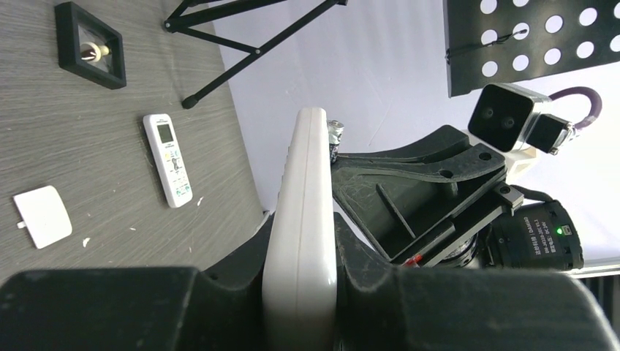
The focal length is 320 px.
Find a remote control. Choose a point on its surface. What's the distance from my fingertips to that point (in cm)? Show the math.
Where the fingertips would meet: pixel (303, 215), depth ≈ 14.9 cm
Remote control: pixel (158, 122), depth ≈ 43.1 cm
Ahead = object depth - fingertip depth = 43.1 - 14.9 = 28.2 cm
Right of the fingertips ≈ -20.5 cm
Down from the fingertips ≈ -9.2 cm
Distance = sqrt(ahead^2 + right^2 + down^2) = sqrt(28.2^2 + (-20.5)^2 + (-9.2)^2) = 36.1 cm
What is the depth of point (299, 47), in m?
0.746
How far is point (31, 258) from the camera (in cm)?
26.3
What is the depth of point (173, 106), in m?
0.513
